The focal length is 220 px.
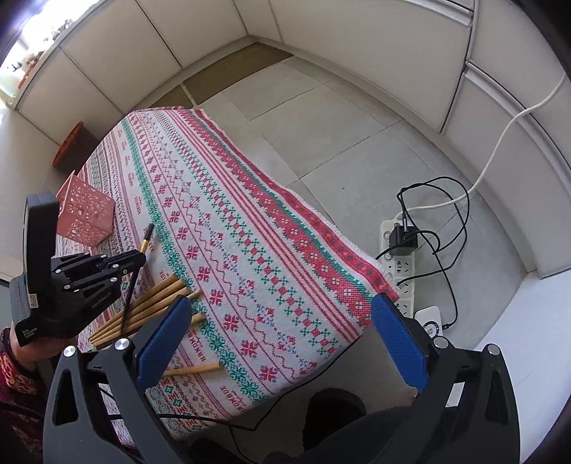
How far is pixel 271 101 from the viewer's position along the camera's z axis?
646 mm

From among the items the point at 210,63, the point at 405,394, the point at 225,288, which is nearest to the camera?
the point at 225,288

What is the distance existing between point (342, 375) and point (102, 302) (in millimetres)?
413

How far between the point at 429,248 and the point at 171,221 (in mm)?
460

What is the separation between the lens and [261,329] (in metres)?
0.176

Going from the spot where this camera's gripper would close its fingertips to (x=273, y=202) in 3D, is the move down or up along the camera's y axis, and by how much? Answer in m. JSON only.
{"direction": "up", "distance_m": 0.070}

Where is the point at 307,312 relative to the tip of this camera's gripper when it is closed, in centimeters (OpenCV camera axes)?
(1.9, 2.5, 3.9)

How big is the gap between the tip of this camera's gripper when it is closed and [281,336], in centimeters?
6.2

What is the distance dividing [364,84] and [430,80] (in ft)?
0.934

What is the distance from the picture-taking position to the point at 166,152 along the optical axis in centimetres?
28.9

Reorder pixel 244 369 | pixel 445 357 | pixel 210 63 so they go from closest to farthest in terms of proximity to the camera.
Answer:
pixel 445 357 → pixel 244 369 → pixel 210 63

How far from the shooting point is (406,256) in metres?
0.371

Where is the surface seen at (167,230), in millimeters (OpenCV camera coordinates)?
(-137, -6, 237)

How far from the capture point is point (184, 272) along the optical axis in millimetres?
214

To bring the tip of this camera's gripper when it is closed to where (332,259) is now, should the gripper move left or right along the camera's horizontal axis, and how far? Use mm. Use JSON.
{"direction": "right", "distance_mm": 43}

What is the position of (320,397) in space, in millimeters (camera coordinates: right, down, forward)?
(72, 298, 323)

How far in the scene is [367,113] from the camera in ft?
1.768

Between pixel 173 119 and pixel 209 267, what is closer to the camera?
pixel 209 267

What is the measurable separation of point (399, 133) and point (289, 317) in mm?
571

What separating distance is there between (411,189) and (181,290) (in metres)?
0.492

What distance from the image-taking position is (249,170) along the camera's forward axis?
0.254 meters

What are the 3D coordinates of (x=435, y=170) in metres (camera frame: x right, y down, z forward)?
(0.386, -0.164, 0.438)

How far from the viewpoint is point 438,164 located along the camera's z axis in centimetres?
43.9

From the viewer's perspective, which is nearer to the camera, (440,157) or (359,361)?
(359,361)

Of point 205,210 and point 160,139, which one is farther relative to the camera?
point 160,139

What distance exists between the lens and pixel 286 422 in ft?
1.149

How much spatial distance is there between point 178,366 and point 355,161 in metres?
0.533
